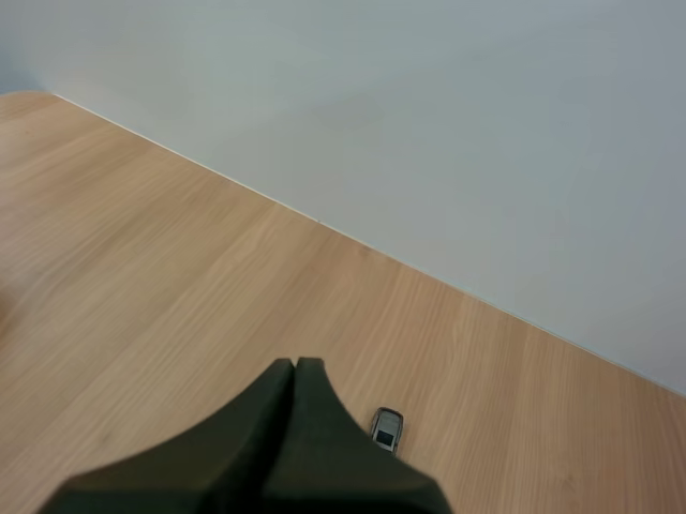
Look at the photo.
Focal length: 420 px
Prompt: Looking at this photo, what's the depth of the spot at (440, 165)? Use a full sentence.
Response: From where the picture was taken, the spot at (440, 165) is about 41.5 cm away.

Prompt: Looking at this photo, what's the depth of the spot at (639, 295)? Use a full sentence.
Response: From where the picture was taken, the spot at (639, 295) is about 41.4 cm away.

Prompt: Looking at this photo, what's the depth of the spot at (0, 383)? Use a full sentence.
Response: From where the picture was taken, the spot at (0, 383) is about 33.3 cm away.

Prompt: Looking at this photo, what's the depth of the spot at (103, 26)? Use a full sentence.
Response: From where the picture was taken, the spot at (103, 26) is about 47.8 cm away.

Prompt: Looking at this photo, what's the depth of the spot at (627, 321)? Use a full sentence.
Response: From where the picture was taken, the spot at (627, 321) is about 44.0 cm away.

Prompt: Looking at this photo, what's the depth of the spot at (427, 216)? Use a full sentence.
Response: From where the picture was taken, the spot at (427, 216) is about 46.2 cm away.

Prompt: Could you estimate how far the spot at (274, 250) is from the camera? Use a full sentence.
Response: The camera is separated from the spot at (274, 250) by 49.2 cm.

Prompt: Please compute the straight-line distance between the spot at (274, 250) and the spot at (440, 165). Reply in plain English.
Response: Straight-line distance, the spot at (274, 250) to the spot at (440, 165): 21.0 cm.

